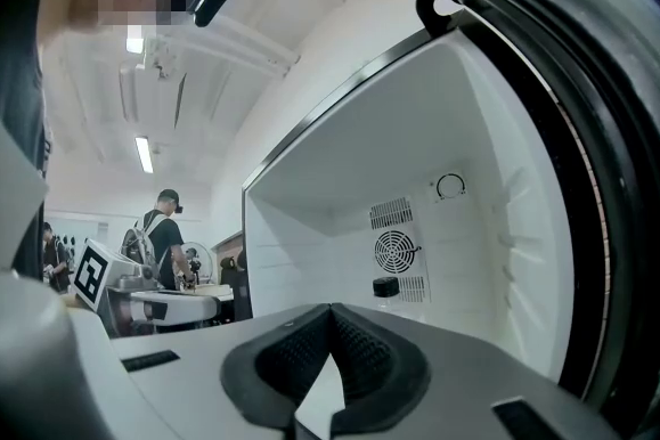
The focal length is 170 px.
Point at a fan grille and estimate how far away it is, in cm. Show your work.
Position in the image: (394, 246)
Edge pixels: (395, 230), (395, 273)
Size in pixels = 273 − 230 = 43 px
True size ≈ 8.3 cm
Distance = focal length × true size ÷ size in pixels = 170 × 8.3 ÷ 43 = 32.8 cm
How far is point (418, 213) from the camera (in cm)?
29.8
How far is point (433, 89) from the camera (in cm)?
11.5
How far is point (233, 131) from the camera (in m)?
2.469
